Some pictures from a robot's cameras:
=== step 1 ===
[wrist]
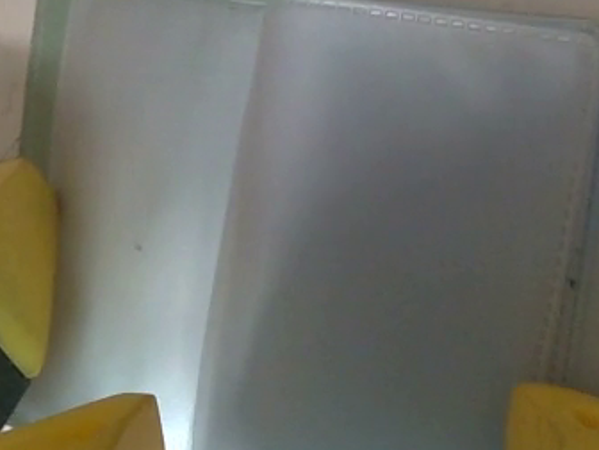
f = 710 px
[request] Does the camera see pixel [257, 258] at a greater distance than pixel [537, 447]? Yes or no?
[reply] yes
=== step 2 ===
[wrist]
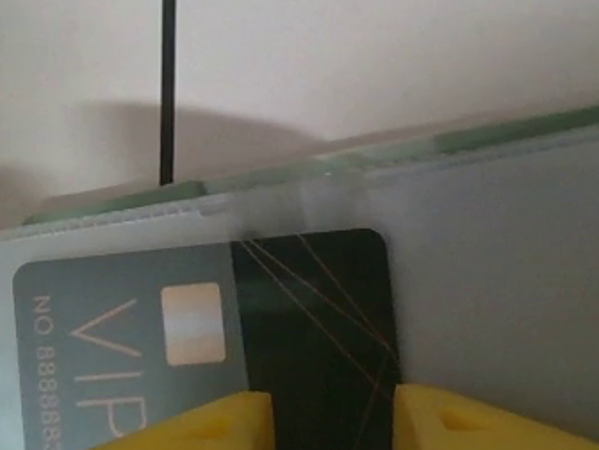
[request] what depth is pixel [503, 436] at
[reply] around 7.6 cm
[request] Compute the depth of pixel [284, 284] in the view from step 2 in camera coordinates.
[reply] around 9.8 cm
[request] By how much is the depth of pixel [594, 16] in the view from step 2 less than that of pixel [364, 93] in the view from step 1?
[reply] 2.8 cm
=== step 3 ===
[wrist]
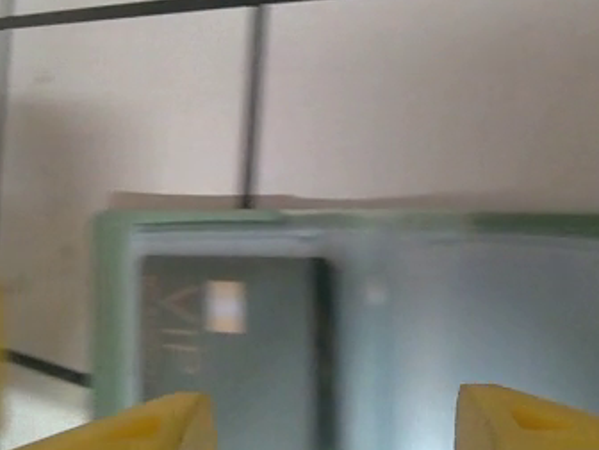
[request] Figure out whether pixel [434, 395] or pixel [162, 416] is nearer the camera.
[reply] pixel [162, 416]
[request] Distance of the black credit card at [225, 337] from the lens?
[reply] around 15.7 cm
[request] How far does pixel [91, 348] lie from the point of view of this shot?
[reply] around 19.5 cm
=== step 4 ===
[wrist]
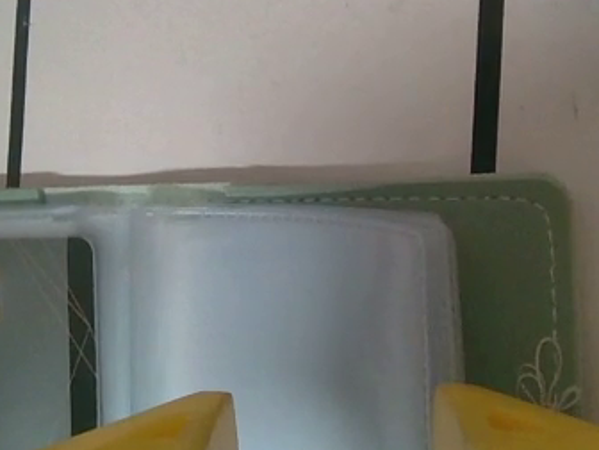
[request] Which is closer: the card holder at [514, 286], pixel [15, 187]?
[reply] the card holder at [514, 286]
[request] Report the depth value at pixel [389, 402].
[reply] around 11.4 cm
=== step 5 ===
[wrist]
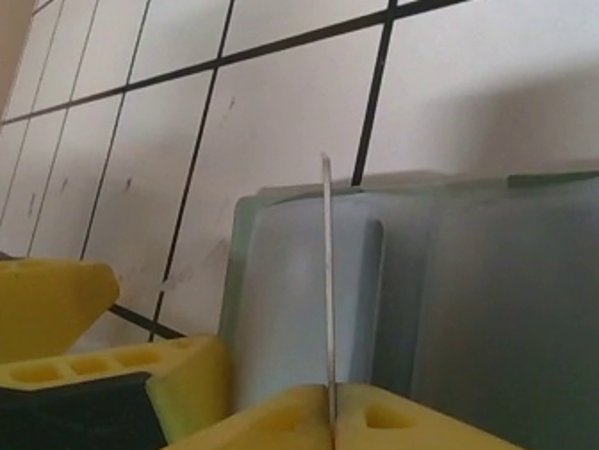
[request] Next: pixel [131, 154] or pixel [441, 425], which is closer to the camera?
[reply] pixel [441, 425]
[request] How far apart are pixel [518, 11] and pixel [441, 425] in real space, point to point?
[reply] around 9.9 cm
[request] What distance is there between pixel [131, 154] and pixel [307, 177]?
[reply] around 14.7 cm
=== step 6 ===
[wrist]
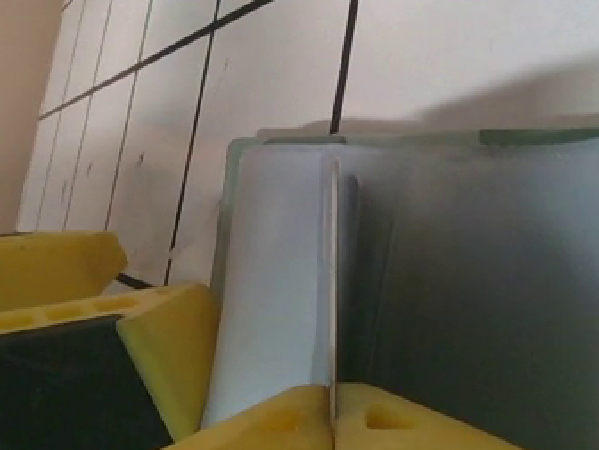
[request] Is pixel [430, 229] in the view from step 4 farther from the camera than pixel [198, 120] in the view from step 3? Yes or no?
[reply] no
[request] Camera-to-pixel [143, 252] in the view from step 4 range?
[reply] around 13.2 cm
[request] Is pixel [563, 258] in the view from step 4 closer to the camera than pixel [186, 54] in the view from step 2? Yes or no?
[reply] yes
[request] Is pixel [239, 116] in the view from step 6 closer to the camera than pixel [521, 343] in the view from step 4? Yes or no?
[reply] no
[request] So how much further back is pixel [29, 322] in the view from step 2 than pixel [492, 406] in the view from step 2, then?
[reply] around 2.7 cm
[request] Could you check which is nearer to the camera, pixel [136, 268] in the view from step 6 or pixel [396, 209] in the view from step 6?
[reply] pixel [396, 209] in the view from step 6
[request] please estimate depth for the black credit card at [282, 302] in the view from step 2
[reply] around 9.9 cm
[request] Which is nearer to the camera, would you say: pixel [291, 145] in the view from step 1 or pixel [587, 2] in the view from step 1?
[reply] pixel [587, 2] in the view from step 1
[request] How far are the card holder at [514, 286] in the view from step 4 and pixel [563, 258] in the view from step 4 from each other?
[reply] around 0.9 cm
